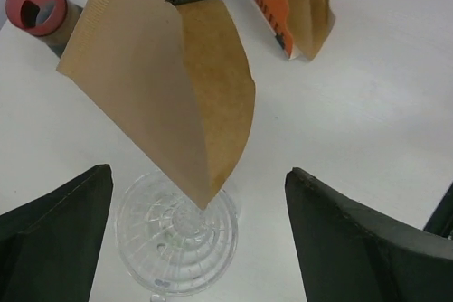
To line the gripper up with the brown paper coffee filter at (188,50), it needs to move 0.004 meters left.
Along the tool axis, the brown paper coffee filter at (188,50) sits beyond the tool tip by 0.036 meters.
